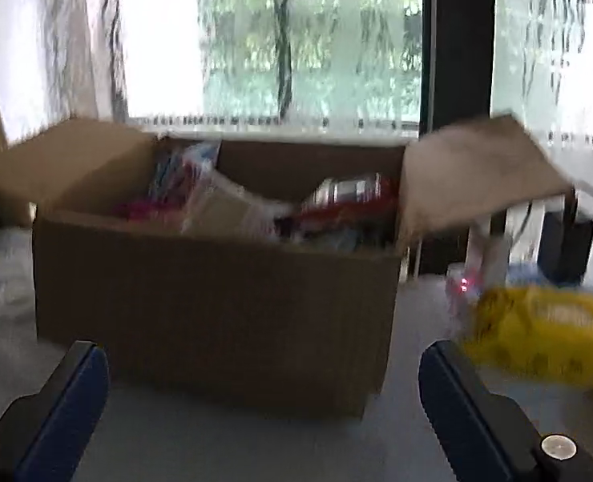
the point at (150, 201) depth value:
49.0 cm.
the point at (42, 169) depth value:
40.1 cm.
the point at (182, 464) depth value:
29.5 cm.
the point at (276, 150) depth value:
52.0 cm.
the point at (50, 475) depth value:
7.6 cm.
the point at (112, 254) depth value:
32.2 cm.
d(the point at (150, 201), the point at (182, 464)):
28.2 cm.
